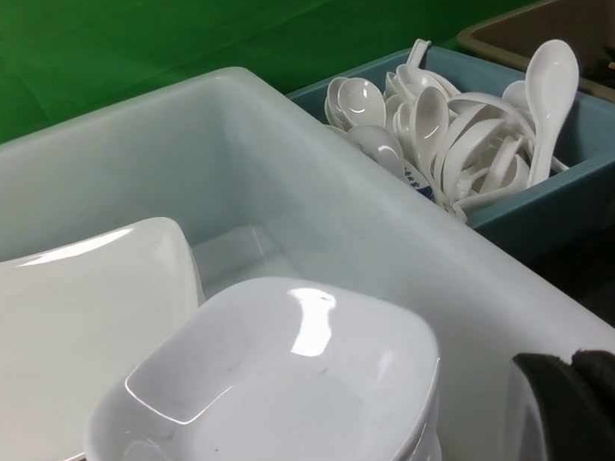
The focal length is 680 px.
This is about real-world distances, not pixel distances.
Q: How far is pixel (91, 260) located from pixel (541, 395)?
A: 19.5 inches.
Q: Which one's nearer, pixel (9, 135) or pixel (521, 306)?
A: Pixel (521, 306).
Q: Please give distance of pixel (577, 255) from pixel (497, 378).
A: 9.6 inches.
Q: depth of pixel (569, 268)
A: 20.1 inches.
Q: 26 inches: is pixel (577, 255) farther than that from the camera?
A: No.
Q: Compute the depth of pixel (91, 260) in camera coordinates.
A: 21.6 inches.
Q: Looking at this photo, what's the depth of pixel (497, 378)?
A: 12.1 inches.
